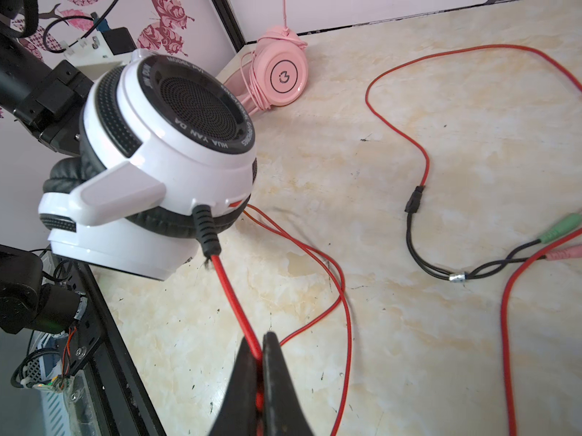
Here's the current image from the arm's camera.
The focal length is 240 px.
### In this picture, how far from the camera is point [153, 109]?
0.104m.

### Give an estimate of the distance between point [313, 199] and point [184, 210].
0.237m.

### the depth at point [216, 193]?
0.126m.

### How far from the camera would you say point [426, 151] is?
0.319m.

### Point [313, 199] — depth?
0.341m.

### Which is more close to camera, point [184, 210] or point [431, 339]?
Point [184, 210].

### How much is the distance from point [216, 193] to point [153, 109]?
0.047m.

